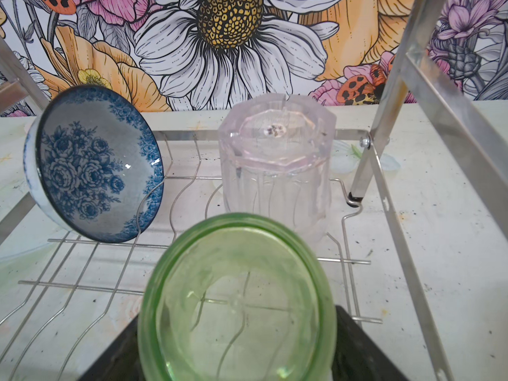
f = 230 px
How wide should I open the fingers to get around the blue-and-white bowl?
The true width of the blue-and-white bowl is 115 mm.
